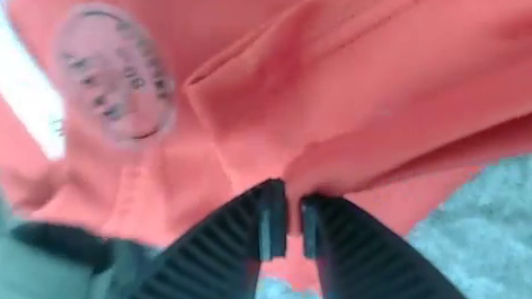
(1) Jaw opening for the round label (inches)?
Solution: 1.4
